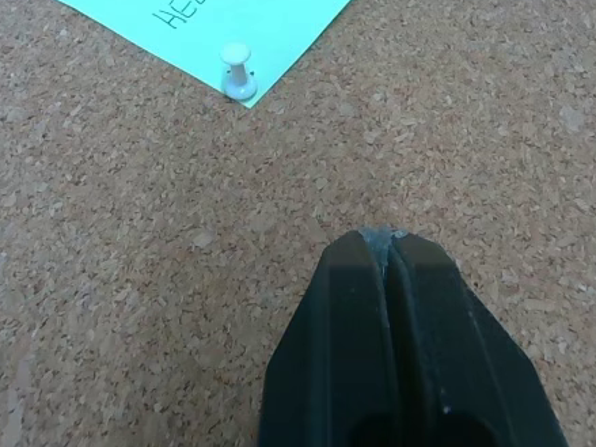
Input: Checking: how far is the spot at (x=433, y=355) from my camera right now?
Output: 0.065 m
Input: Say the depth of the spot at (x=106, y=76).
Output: 0.139 m
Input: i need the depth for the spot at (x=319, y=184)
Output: 0.117 m
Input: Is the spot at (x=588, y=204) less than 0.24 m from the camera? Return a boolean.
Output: true
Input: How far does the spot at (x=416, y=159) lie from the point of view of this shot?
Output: 0.118 m
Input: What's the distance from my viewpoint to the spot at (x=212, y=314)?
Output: 0.105 m
